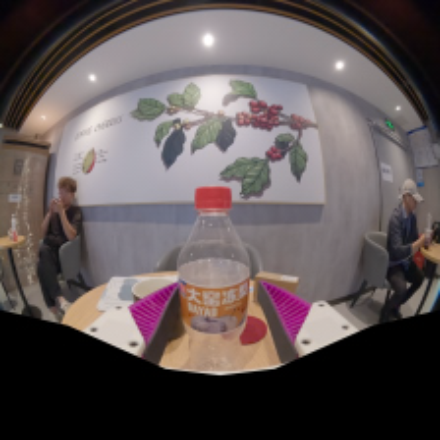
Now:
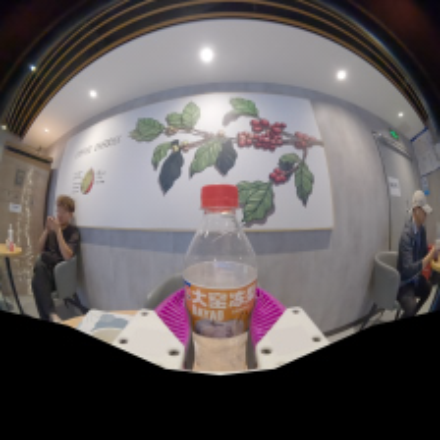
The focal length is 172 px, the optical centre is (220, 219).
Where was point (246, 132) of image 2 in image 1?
[245, 112]
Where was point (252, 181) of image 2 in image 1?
[250, 158]
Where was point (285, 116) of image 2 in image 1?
[282, 99]
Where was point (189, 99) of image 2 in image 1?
[190, 80]
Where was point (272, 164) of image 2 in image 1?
[268, 142]
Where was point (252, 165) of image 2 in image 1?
[250, 143]
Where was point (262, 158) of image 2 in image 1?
[259, 136]
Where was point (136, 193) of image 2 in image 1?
[139, 169]
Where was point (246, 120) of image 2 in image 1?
[245, 101]
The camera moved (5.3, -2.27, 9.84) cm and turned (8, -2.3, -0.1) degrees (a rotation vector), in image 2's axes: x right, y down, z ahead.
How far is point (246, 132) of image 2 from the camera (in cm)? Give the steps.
Match in image 1: (245, 112)
Lens distortion: too large to triangulate
Depth ~ 121.6 cm
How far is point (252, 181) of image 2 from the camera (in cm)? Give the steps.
Match in image 1: (250, 158)
Lens distortion: small
Without the rotation = (250, 158) rotated by (-8, 2.3, 0.1) degrees = (256, 184)
Shift in x = 256 - 252 = 4 px, too small to triangulate
Depth ~ 118.4 cm
